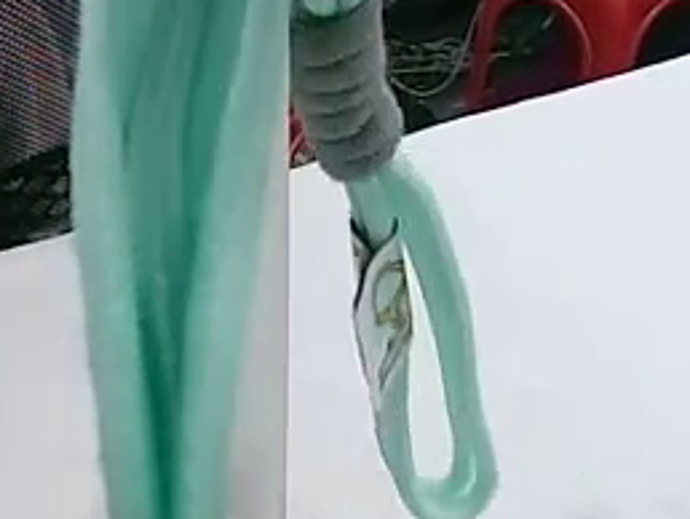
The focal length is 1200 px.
Looking through the camera, point x=683, y=432 is about 391mm away.
Taking depth into account, point x=370, y=477 and point x=119, y=335 are 269mm apart.
In camera coordinates, point x=124, y=52 has a depth of 136mm.
The image puts point x=370, y=477 at a depth of 389mm.
In camera coordinates, point x=565, y=290 has a depth of 459mm.
The camera is separated from point x=177, y=242 by 135mm.
